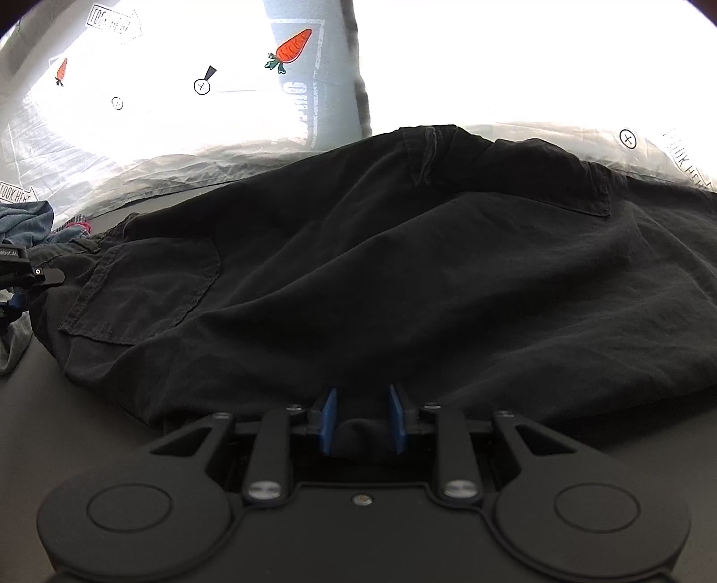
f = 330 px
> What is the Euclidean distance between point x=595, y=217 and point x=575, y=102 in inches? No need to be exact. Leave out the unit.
8
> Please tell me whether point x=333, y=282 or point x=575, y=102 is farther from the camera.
point x=575, y=102
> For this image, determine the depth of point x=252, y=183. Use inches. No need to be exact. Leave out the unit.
10
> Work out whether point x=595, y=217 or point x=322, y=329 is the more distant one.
point x=595, y=217
